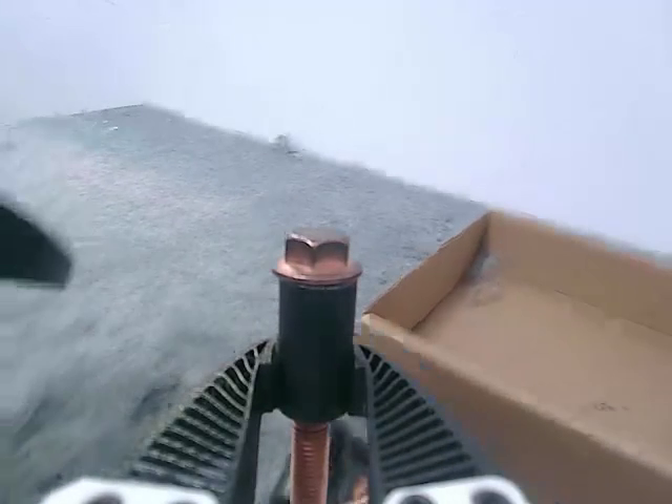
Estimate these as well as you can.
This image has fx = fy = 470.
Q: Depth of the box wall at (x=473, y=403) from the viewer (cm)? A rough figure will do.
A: The depth is 17 centimeters.
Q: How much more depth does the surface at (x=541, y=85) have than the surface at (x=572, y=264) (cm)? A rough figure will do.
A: The surface at (x=541, y=85) is 12 centimeters farther back.
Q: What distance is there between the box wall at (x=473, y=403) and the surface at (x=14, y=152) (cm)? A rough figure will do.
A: roughly 49 centimeters
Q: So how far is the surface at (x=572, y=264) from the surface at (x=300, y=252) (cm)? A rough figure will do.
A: About 23 centimeters apart.
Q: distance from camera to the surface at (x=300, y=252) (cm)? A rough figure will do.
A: I'd say 10 centimeters.
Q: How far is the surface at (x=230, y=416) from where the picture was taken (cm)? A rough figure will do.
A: 9 centimeters or so.
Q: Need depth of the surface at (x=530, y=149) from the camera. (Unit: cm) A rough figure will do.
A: It's 42 centimeters away.
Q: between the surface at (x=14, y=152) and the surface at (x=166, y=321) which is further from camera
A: It's the surface at (x=14, y=152).
